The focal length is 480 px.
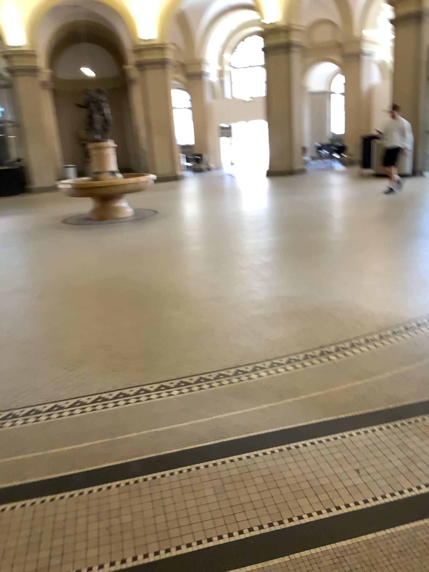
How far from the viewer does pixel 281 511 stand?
188cm

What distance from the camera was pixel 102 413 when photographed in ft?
8.84

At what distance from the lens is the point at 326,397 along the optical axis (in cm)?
267

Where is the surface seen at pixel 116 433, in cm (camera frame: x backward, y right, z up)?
(-249, -52, -78)

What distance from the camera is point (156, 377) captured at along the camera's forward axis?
306cm

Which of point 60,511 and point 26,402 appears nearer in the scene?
point 60,511

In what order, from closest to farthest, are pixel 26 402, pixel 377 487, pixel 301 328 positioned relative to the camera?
pixel 377 487
pixel 26 402
pixel 301 328

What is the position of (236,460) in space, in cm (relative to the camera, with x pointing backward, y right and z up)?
(-222, 10, -82)

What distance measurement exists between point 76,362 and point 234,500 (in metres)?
1.79

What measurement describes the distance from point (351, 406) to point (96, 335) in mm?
2103

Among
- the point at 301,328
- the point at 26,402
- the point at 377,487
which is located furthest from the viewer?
the point at 301,328

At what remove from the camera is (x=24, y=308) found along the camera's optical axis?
452 centimetres

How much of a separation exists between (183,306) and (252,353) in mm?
1177

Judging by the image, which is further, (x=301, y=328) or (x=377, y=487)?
(x=301, y=328)

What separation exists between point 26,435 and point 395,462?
1836mm

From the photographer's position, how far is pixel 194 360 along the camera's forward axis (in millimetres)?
3271

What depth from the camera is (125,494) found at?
2.06 metres

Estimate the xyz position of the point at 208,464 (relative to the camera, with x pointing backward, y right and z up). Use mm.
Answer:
(-2205, -35, -831)

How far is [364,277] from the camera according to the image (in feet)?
15.3

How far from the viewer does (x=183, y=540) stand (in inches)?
70.2

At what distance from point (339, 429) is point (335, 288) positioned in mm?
2215

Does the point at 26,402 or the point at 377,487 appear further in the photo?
the point at 26,402

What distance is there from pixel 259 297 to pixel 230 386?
162cm
